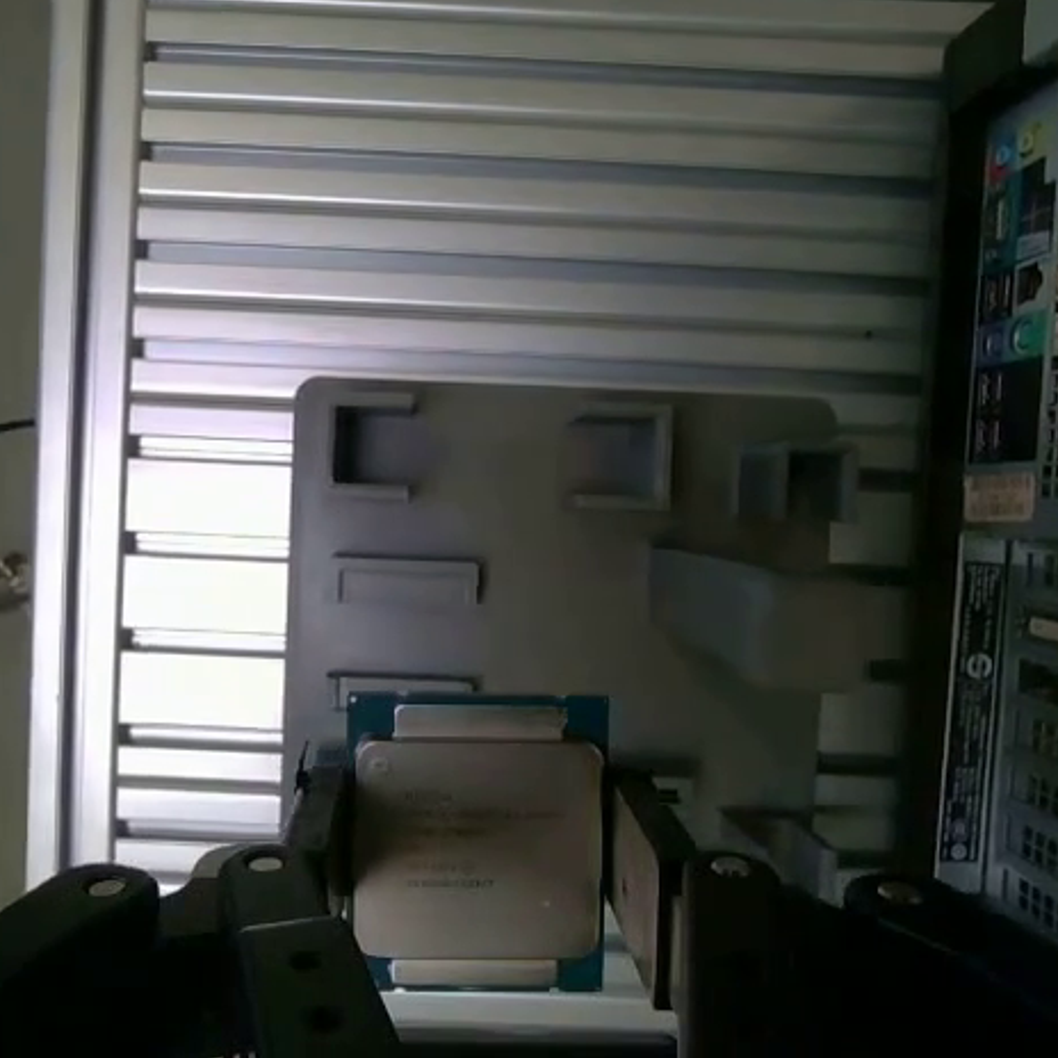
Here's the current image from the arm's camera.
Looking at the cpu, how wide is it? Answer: About 4.3 cm
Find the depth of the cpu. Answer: About 15.5 cm
